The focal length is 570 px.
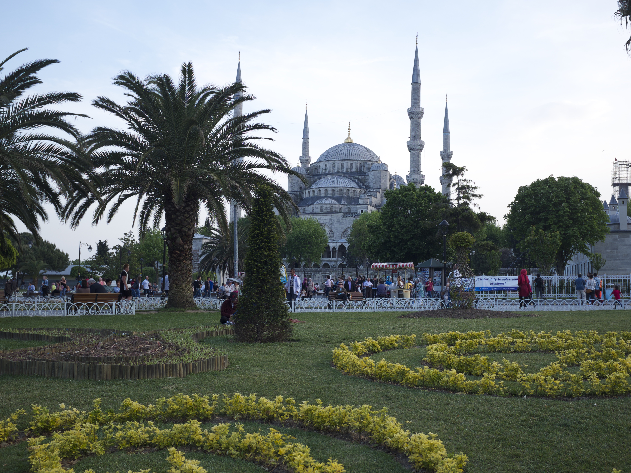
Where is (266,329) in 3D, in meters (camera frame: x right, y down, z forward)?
(-0.77, 1.46, 8.98)

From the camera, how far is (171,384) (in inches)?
228

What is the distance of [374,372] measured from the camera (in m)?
6.06

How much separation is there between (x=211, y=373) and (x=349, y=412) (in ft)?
8.18

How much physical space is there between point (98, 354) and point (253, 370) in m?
1.85

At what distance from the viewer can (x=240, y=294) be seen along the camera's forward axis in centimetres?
921

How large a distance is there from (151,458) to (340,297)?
49.9 ft

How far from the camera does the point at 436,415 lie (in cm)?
459

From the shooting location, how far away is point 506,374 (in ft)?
19.3

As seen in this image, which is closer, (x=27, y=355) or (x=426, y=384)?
(x=426, y=384)

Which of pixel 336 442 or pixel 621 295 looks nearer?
pixel 336 442

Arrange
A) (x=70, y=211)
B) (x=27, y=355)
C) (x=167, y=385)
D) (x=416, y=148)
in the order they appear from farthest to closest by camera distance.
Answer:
1. (x=416, y=148)
2. (x=70, y=211)
3. (x=27, y=355)
4. (x=167, y=385)

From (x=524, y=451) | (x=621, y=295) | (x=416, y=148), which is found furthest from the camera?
(x=416, y=148)

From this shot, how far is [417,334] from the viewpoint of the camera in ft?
33.2

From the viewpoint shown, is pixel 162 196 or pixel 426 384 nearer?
pixel 426 384

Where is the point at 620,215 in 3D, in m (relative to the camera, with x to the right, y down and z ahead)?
(19.67, -1.34, 36.05)

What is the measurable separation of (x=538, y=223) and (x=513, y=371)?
3278 centimetres

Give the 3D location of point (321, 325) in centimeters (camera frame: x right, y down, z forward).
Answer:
(13, 187, 1192)

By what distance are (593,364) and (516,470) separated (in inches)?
123

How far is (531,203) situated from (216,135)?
87.3ft

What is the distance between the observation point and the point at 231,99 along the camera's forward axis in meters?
15.9

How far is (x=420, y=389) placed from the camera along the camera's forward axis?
562 centimetres

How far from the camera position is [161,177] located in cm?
1506
